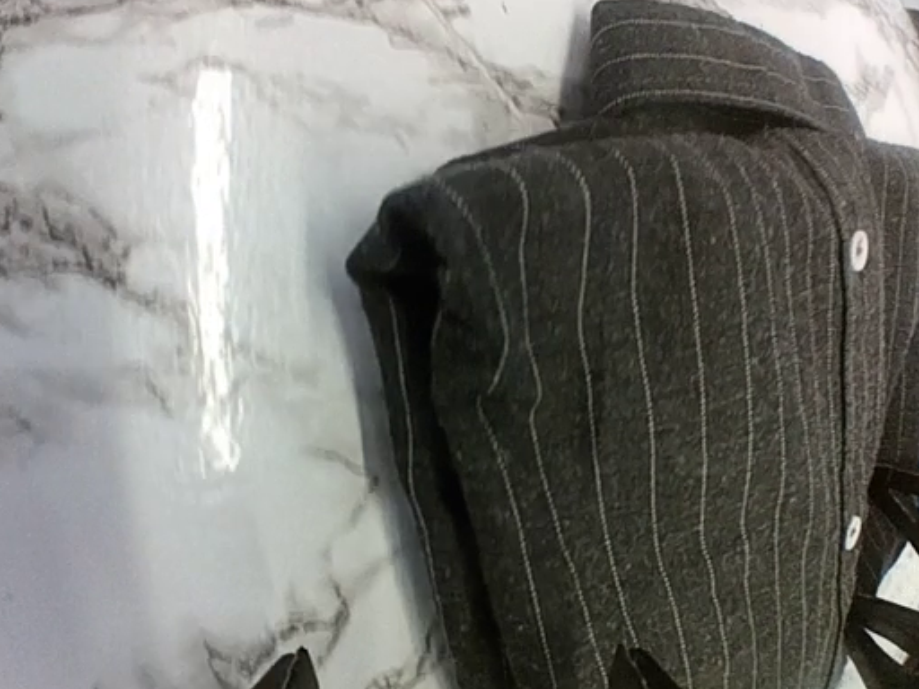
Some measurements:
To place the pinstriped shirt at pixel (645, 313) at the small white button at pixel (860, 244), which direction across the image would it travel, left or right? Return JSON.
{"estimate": "right"}
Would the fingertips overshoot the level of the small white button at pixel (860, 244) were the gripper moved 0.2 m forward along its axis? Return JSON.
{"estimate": true}
